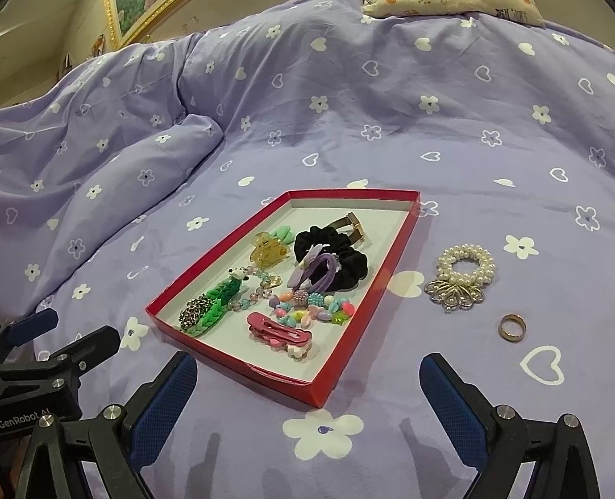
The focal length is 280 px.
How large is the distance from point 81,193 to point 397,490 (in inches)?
30.64

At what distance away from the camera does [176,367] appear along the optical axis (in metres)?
0.089

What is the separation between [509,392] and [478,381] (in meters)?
0.024

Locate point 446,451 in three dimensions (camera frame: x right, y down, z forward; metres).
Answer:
(0.074, 0.103, 0.101)

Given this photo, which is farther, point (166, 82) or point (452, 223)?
point (166, 82)

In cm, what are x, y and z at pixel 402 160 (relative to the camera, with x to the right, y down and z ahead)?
(16.5, -16.0, 44.7)

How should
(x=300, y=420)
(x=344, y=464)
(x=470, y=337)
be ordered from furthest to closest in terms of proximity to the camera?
(x=470, y=337) → (x=300, y=420) → (x=344, y=464)

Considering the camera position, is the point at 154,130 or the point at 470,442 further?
the point at 154,130

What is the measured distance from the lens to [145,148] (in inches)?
24.05

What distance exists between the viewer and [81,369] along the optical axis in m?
0.097

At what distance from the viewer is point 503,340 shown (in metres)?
0.152

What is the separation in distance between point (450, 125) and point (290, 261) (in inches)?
16.58

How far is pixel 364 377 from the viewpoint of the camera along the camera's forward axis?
0.525 ft

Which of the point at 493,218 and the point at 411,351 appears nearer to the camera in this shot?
the point at 411,351

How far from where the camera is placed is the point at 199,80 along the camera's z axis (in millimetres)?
705

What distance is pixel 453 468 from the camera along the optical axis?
91mm

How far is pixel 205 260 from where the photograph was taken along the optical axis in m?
0.316

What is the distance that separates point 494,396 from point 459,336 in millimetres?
54

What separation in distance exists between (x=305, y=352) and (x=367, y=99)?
52.4 cm

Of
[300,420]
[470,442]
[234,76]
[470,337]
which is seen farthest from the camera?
[234,76]

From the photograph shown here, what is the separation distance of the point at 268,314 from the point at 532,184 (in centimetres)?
41.6

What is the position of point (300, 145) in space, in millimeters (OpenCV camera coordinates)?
(-15, -235, 586)

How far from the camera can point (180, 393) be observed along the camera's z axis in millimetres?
86
